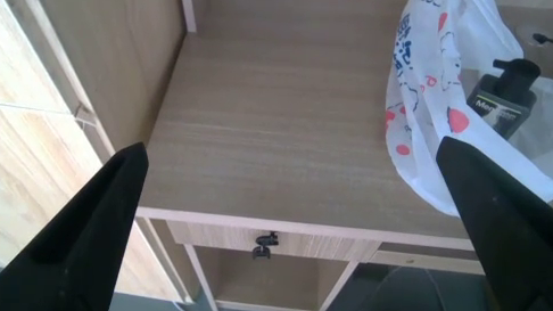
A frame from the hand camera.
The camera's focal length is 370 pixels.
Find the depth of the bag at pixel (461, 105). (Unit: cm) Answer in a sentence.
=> Seen from the camera, the bag at pixel (461, 105) lies at a depth of 40.1 cm.
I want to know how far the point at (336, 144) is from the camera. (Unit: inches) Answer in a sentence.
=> The estimated depth of the point at (336, 144) from the camera is 19.6 in.
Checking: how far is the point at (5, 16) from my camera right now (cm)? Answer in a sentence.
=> The depth of the point at (5, 16) is 27.5 cm.
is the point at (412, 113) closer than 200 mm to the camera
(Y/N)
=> N.
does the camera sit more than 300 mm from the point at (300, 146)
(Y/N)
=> Y.
